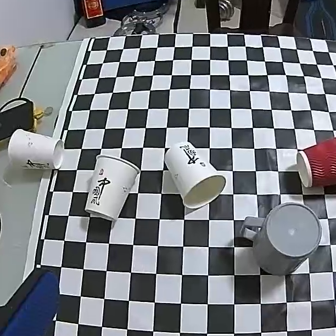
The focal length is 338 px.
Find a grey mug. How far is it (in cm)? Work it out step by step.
Pixel: (285, 237)
Opposite edges: (271, 210), (300, 264)
Apparent size = √((300 − 271)² + (264 − 210)²) = 61 px
True size ≈ 7.9 cm
Depth = focal length × true size ÷ apparent size = 338 × 7.9 ÷ 61 = 43.8 cm
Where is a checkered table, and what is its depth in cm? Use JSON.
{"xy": [247, 107], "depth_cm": 62.5}
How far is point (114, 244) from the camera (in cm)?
51.4
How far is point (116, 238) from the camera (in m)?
0.52
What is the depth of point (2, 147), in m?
0.61
